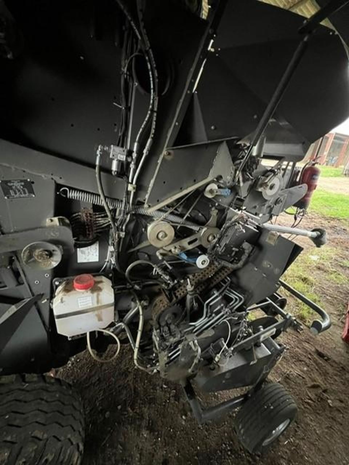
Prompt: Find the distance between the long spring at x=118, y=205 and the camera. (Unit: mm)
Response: 1194

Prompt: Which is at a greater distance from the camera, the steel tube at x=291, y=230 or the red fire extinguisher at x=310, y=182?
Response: red fire extinguisher

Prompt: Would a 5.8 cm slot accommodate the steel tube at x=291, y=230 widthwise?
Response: Yep.

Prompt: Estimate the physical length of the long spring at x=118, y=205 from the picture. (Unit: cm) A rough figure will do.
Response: 69

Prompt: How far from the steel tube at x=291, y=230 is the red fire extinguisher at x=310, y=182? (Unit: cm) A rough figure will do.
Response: 140

